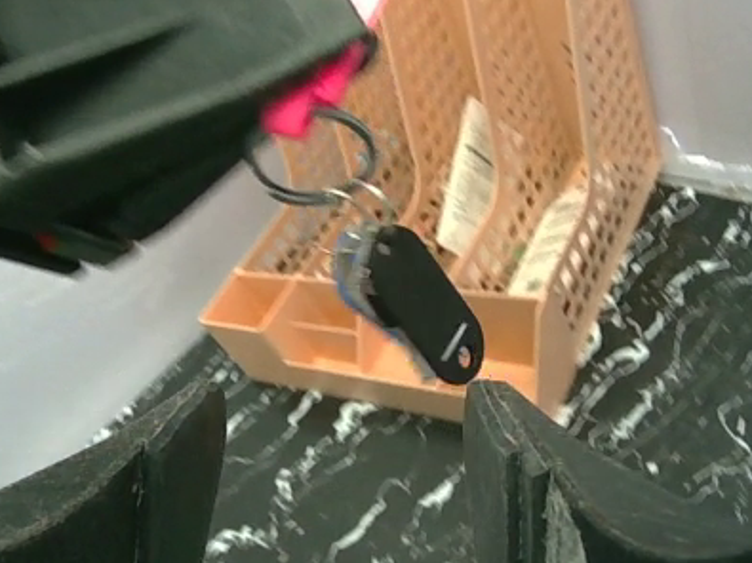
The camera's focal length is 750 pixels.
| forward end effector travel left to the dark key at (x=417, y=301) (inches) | 1.7 |
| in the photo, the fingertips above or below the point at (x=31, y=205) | below |
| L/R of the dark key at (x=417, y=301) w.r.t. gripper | right |
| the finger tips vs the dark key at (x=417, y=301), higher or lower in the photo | lower |
